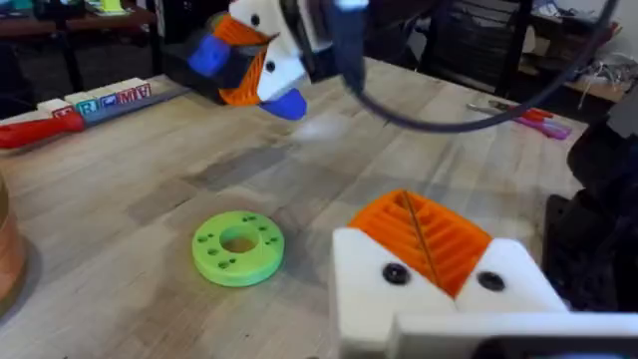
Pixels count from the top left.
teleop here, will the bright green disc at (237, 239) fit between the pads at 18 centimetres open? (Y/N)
Y
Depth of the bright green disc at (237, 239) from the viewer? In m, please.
0.38 metres
